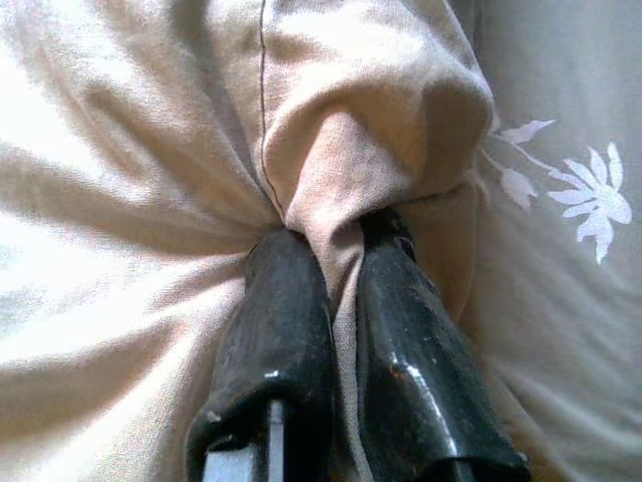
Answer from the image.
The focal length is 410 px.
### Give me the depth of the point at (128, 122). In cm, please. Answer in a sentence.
The estimated depth of the point at (128, 122) from the camera is 8.6 centimetres.

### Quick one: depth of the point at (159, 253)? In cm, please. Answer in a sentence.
From where the picture was taken, the point at (159, 253) is about 9.6 centimetres away.

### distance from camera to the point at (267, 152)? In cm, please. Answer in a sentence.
The depth of the point at (267, 152) is 8.0 centimetres.

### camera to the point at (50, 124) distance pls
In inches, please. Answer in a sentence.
The point at (50, 124) has a depth from the camera of 3.8 inches.

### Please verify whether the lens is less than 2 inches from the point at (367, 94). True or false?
false

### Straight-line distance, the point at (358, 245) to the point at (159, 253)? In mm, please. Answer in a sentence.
A straight line from the point at (358, 245) to the point at (159, 253) would be 52 millimetres long.

